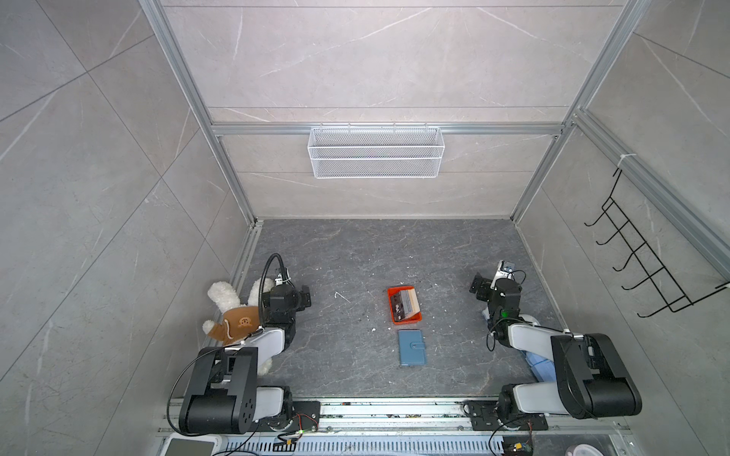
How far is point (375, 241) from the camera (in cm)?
115.1
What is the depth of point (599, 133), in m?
0.790
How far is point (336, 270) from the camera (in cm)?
106.0
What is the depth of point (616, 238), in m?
0.764
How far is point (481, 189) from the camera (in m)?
1.157
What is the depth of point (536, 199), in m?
1.160
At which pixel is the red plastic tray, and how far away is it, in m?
(392, 291), 0.959 m
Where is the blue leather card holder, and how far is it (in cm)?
(413, 350), 85.5 cm
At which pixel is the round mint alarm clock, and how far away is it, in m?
(527, 317), 0.904 m
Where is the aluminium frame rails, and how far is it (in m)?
(556, 128), 0.948 m
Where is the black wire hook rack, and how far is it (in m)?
(658, 276), 0.652 m
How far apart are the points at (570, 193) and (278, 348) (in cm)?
103.9
